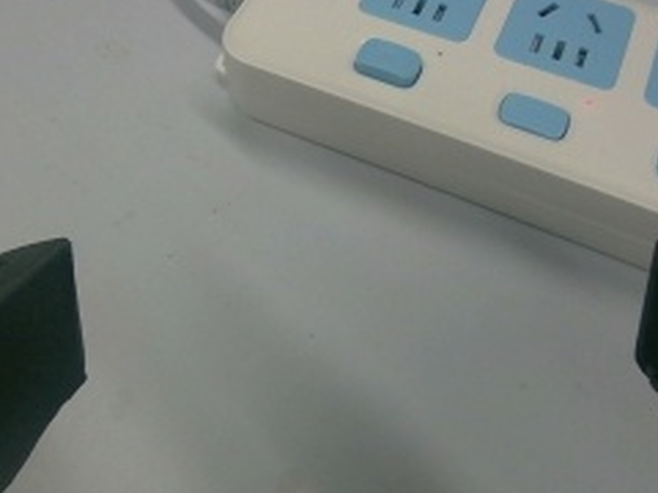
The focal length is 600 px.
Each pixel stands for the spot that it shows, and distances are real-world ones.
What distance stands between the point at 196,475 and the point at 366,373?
0.049m

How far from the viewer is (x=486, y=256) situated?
0.174 meters

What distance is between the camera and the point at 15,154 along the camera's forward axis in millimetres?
187

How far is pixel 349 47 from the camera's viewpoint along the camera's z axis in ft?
0.556

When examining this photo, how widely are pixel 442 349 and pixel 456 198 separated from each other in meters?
0.047

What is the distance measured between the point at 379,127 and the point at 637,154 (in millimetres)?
67

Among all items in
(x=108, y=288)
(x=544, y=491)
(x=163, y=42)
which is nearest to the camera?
(x=544, y=491)

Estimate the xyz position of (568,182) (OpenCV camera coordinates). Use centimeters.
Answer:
(6.1, -1.6, 15.3)

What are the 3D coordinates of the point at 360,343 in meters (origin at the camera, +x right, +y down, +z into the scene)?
(0.008, 0.026, 0.162)

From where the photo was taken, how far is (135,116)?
19.4 centimetres

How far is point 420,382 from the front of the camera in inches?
6.21

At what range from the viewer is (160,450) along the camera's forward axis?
149 millimetres

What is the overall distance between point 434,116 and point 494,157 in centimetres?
1.9

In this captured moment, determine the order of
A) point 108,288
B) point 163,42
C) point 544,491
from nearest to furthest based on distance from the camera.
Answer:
point 544,491
point 108,288
point 163,42

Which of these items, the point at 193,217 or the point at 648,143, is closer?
the point at 648,143

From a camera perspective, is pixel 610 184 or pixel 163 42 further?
pixel 163 42

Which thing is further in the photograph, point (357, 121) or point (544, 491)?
point (357, 121)

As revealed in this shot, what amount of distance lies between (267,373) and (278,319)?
15mm

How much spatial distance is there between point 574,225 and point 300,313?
8.0 cm

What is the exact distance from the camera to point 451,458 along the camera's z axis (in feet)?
0.491

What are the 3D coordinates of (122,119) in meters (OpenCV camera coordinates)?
(-0.069, -0.042, 0.194)

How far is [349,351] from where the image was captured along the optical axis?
0.161 m

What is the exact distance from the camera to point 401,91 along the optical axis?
0.163m
